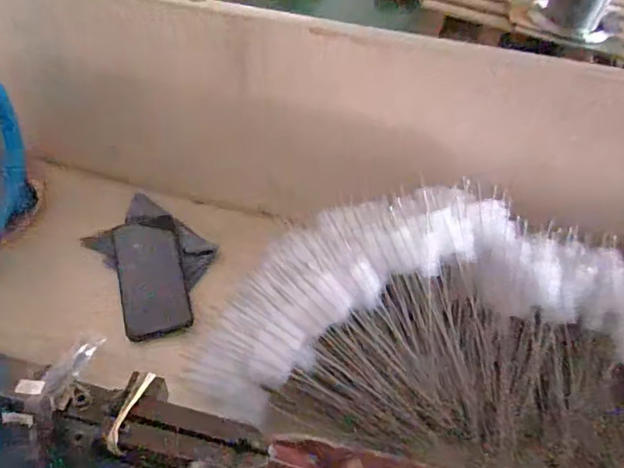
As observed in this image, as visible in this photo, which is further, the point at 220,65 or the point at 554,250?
the point at 220,65

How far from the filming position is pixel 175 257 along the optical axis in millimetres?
607

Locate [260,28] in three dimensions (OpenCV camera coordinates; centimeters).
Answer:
(-5.6, -21.4, 53.5)

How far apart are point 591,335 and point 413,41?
37.5cm

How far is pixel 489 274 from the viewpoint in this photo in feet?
1.648

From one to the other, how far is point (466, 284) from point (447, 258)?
3.6 cm

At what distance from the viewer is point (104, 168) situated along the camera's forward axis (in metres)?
0.732

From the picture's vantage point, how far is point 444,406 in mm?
496

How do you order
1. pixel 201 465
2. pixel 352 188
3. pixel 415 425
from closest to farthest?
pixel 201 465
pixel 415 425
pixel 352 188

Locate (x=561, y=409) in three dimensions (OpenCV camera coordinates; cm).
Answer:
(24.7, 17.6, 51.4)

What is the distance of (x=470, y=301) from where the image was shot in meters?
0.501

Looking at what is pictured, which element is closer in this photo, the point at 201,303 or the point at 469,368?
the point at 469,368

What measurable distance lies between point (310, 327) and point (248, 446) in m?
0.154

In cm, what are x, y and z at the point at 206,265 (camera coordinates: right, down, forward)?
(-13.2, 4.0, 61.6)

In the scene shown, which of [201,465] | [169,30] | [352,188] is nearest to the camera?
[201,465]

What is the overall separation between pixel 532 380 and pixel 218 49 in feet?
1.585

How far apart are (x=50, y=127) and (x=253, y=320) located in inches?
17.91

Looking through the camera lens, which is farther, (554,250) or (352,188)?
(352,188)

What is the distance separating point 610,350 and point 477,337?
0.442 ft

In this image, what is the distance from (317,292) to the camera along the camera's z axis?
474 mm

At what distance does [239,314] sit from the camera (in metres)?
0.494

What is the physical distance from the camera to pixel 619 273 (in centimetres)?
52.8

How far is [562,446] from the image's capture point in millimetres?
506
